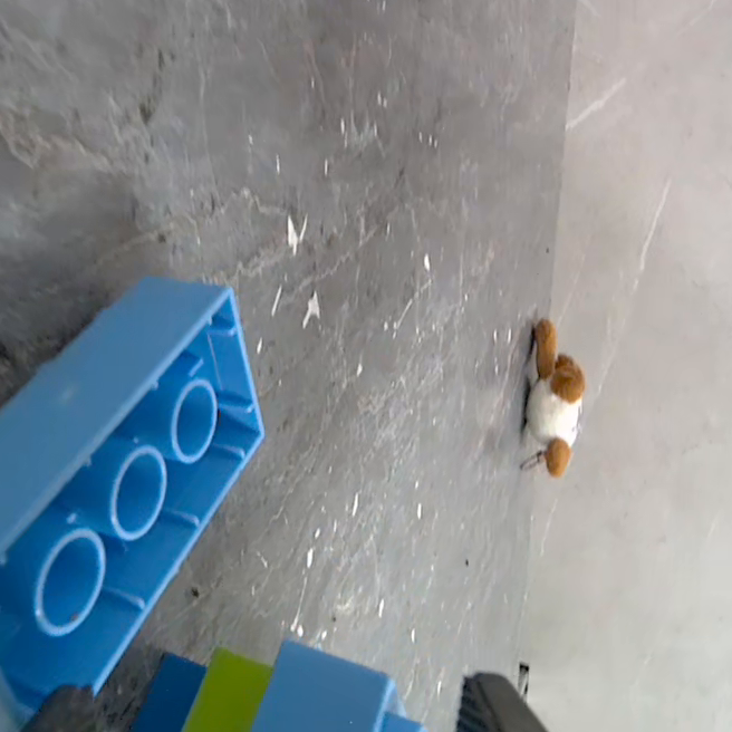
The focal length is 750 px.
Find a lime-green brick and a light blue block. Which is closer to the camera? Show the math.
Lime-green brick: at (218, 724), depth ≈ 13.4 cm
Light blue block: at (25, 557), depth ≈ 9.4 cm
Depths: 9.4 < 13.4
Answer: light blue block
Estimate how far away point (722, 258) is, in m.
0.649
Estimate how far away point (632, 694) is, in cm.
69.6
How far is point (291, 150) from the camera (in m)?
0.194
